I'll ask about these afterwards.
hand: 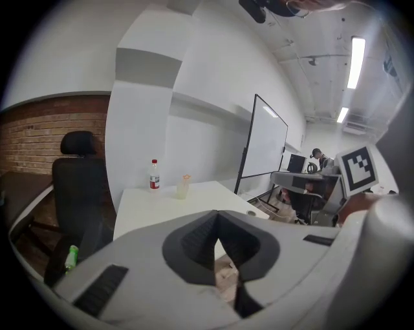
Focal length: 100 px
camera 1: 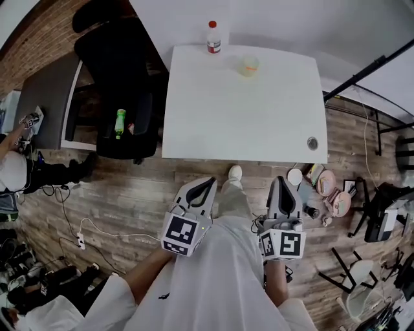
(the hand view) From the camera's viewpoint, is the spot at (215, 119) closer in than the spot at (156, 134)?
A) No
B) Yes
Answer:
A)
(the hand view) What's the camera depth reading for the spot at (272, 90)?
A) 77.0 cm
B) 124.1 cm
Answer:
B)
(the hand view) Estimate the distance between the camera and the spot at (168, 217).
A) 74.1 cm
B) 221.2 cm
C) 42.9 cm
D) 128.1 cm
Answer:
C)
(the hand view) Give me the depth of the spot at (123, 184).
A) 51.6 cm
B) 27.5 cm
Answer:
A)
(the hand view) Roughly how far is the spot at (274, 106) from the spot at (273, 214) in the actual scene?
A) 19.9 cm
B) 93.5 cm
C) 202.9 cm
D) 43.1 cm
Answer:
C)
